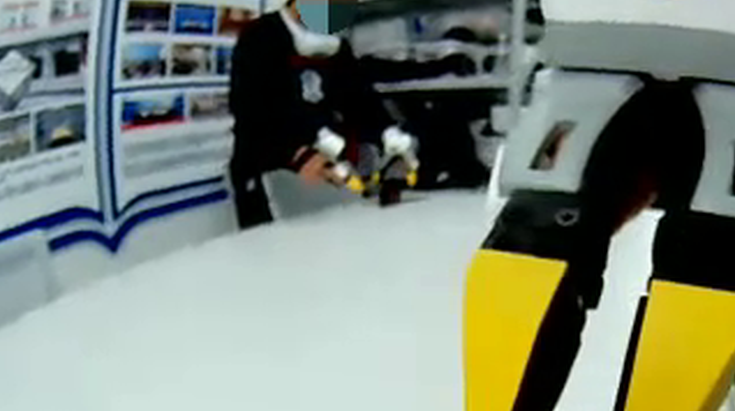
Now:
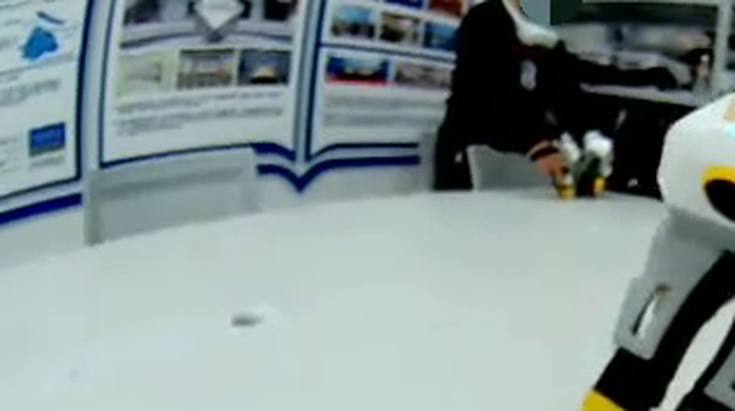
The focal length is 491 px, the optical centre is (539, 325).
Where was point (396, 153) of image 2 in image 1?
[202, 191]
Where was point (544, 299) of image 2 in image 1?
[329, 350]
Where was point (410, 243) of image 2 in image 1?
[196, 307]
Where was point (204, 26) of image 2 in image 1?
out of view
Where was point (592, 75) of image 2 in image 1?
[389, 72]
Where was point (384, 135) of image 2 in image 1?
[188, 174]
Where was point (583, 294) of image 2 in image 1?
[374, 332]
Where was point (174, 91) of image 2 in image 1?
out of view
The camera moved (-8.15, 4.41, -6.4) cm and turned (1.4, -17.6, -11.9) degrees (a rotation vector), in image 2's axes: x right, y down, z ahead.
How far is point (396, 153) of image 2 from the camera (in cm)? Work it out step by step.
Same point in image 1: (202, 191)
Lens distortion: too large to triangulate
Depth by eye ≈ 249.5 cm
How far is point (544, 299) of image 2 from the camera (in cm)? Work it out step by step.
Same point in image 1: (329, 350)
Lens distortion: too large to triangulate
Depth by eye ≈ 64.4 cm
